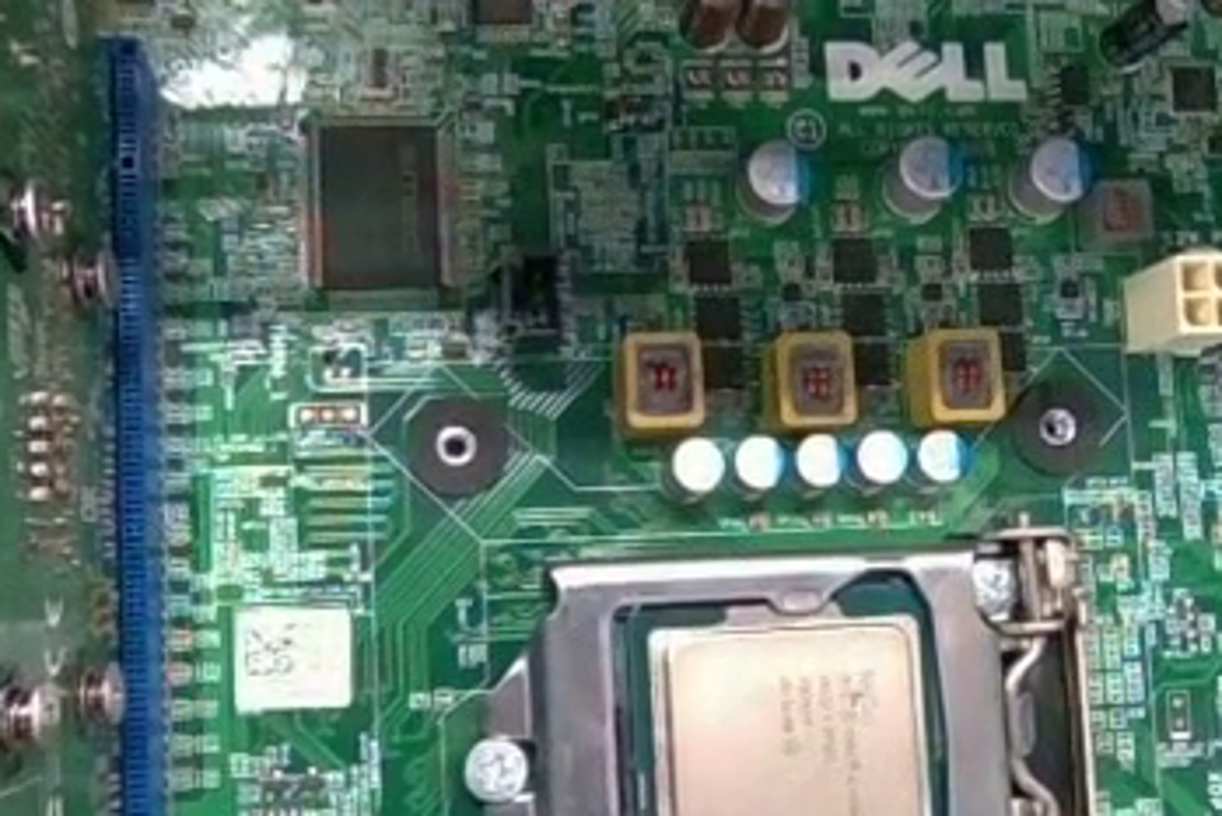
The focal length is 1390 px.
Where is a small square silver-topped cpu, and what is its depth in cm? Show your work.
Location: (789, 723)
Opposite edges: (660, 768), (926, 752)
Size in the image = sqrt((926 - 660)^2 + (768 - 752)^2) = 266 px
True size: about 3.1 cm
Distance from the camera = focal length * true size / size in the image = 1390 * 3.1 / 266 = 16.2 cm
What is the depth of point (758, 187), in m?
0.16
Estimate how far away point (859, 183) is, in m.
0.17
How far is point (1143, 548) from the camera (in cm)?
17.3
